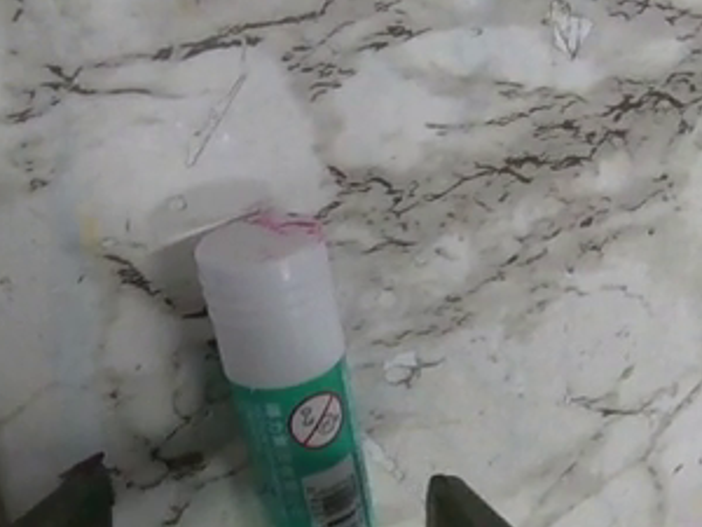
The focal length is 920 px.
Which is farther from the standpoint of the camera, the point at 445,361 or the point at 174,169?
the point at 445,361

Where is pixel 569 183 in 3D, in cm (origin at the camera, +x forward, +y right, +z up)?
(18.5, 4.3, 1.5)

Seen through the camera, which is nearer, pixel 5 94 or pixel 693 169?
pixel 5 94

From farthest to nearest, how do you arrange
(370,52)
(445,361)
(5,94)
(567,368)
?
1. (567,368)
2. (445,361)
3. (370,52)
4. (5,94)

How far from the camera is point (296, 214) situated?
15.4 cm

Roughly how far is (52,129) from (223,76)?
0.088 ft

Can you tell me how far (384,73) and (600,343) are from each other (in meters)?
0.085

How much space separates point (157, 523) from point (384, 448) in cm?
4.8

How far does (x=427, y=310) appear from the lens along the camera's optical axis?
0.573 feet

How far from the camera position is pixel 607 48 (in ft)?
0.591

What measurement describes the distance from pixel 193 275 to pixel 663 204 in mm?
108

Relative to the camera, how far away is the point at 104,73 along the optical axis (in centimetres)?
13.1

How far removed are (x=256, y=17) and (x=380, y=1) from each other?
0.072 feet

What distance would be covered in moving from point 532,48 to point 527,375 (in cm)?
6.7

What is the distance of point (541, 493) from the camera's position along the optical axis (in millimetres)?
210

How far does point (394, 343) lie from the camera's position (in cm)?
17.3

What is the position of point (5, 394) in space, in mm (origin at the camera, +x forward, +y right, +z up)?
(135, -52, -20)

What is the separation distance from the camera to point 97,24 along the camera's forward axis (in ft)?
0.422

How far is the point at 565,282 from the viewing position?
0.632 ft

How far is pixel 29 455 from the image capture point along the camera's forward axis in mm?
140

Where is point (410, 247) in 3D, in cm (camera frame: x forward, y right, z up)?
(16.8, 1.1, 0.3)

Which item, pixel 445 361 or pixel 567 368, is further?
pixel 567 368

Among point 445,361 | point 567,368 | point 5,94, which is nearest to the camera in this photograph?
point 5,94
